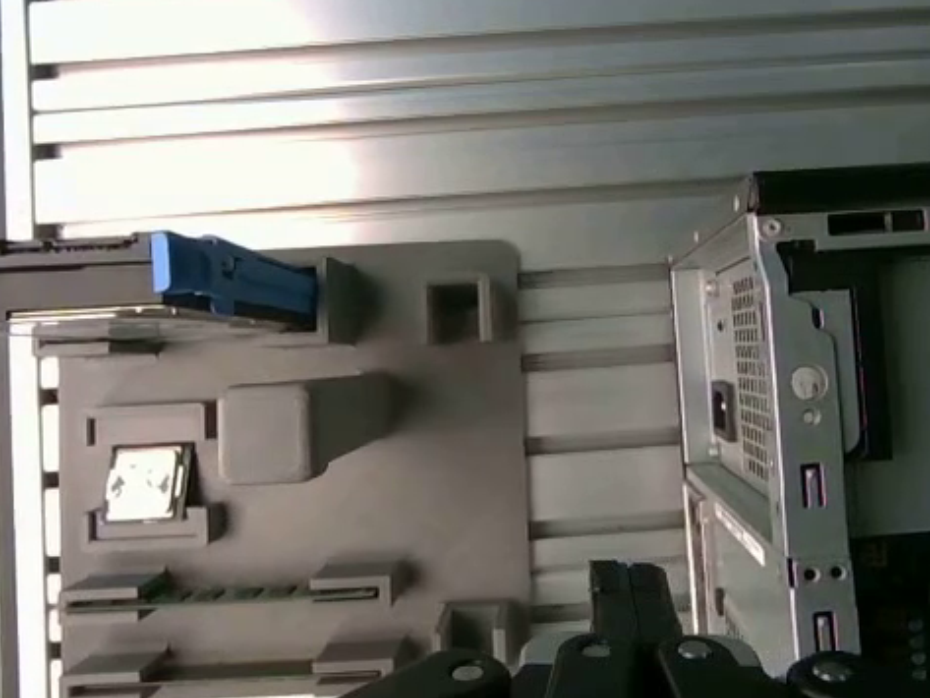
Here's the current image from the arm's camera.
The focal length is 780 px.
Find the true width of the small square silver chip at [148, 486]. It measures about 0.035 m.
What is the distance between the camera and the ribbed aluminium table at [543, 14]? Approximately 0.385 m.
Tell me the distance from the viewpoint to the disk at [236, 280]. That's 0.253 m.
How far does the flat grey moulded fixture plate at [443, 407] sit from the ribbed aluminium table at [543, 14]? Straight line: 0.199 m.
